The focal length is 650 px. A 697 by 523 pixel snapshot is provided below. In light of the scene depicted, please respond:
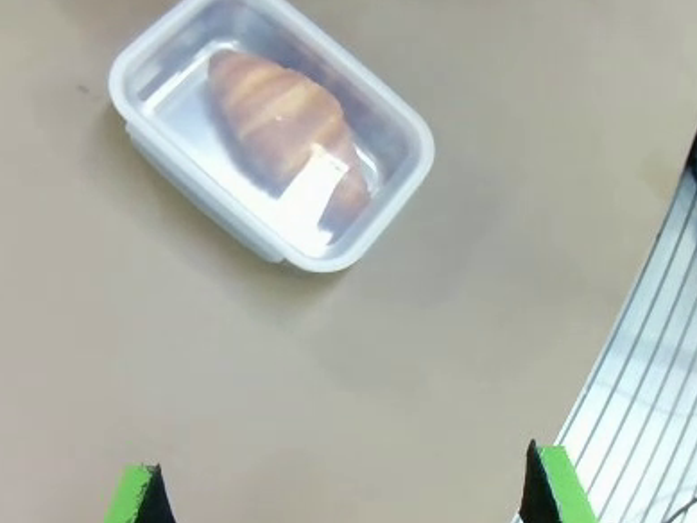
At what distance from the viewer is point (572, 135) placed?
538mm

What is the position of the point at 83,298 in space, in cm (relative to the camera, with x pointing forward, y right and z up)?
(38.9, -16.9, -2.2)

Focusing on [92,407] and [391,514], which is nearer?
[92,407]

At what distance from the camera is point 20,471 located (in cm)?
35.3

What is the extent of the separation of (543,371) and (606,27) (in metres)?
0.356

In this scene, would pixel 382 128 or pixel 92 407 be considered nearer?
pixel 92 407

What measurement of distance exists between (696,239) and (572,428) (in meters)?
0.303

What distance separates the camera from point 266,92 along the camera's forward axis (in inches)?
17.91

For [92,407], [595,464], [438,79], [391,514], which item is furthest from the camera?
[595,464]

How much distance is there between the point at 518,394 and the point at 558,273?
4.15 inches

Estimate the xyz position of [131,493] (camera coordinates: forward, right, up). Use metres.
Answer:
(0.121, -0.045, -0.047)

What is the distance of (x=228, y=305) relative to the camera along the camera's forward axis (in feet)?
1.369

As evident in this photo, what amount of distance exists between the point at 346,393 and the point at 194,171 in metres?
0.177

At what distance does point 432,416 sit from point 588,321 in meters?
0.160

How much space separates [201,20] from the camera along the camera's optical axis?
0.439m

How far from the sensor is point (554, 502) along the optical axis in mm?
116

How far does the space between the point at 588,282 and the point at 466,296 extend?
0.117 meters

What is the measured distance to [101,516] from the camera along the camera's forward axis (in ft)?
1.187

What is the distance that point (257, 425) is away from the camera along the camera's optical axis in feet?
1.328

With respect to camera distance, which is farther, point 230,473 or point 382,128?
point 382,128

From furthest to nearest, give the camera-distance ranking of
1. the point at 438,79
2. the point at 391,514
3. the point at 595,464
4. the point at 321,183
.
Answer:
the point at 595,464 → the point at 438,79 → the point at 321,183 → the point at 391,514

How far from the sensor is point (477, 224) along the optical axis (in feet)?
1.598

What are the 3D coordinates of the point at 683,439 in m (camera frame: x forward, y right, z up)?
(0.634, 0.373, -0.193)
